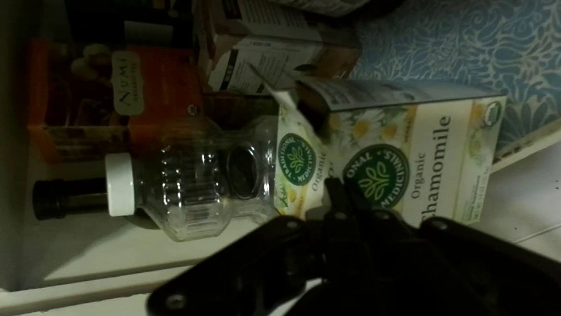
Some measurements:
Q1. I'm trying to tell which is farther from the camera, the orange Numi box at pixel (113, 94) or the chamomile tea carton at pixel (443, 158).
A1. It would be the orange Numi box.

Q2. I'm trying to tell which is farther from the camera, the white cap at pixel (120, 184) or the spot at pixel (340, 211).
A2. It would be the white cap at pixel (120, 184).

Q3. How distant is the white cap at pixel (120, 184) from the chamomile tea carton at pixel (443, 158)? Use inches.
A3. Estimated: 7.2 in.

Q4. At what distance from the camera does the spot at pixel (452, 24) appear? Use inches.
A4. Somewhere near 8.8 in.

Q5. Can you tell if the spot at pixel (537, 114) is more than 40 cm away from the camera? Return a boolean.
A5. false

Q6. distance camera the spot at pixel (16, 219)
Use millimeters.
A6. Depth: 266 mm.

